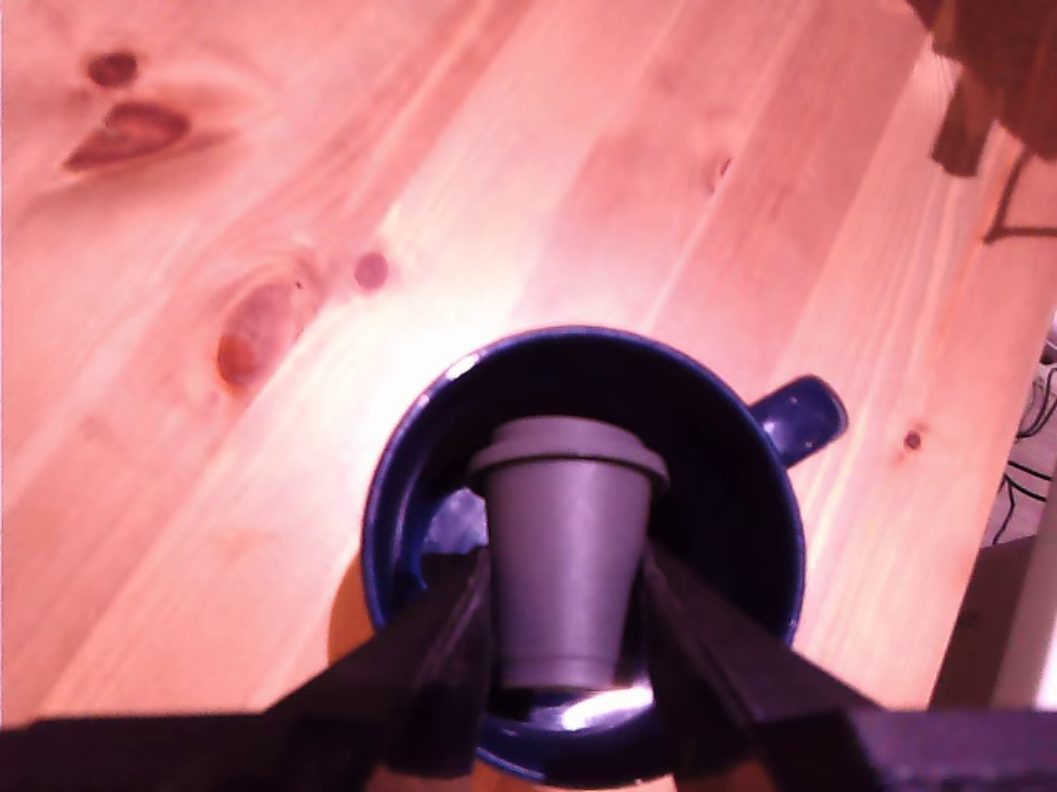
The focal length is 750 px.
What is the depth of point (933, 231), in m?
0.279
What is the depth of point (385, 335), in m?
0.237
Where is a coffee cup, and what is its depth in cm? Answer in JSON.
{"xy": [398, 497], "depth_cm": 14.1}
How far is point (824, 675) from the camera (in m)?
0.085
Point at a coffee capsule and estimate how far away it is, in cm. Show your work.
Location: (565, 553)
Endpoints: (568, 416), (568, 692)
Span in pixels = 692 − 416 = 276 px
Actual span ≈ 4.2 cm
Depth = focal length × actual span / span in pixels = 750 × 4.2 / 276 = 11.4 cm
